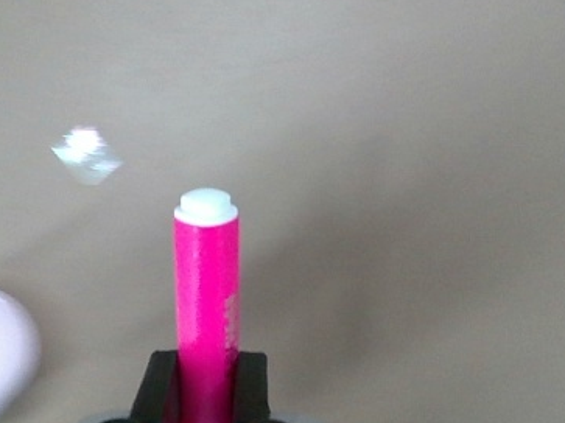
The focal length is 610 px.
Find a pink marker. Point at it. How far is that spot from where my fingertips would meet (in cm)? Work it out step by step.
Where the fingertips would meet: pixel (206, 388), depth ≈ 16.4 cm
Pink marker: pixel (206, 220), depth ≈ 13.6 cm
Ahead = object depth - fingertip depth = 13.6 - 16.4 = -2.8 cm
Right of the fingertips ≈ 0.2 cm
Down from the fingertips ≈ -4.9 cm
Distance = √(ahead² + right² + down²) = √((-2.8)² + 0.2² + (-4.9)²) = 5.6 cm
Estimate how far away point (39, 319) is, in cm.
38.1
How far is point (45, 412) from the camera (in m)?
0.386
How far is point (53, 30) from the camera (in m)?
0.367
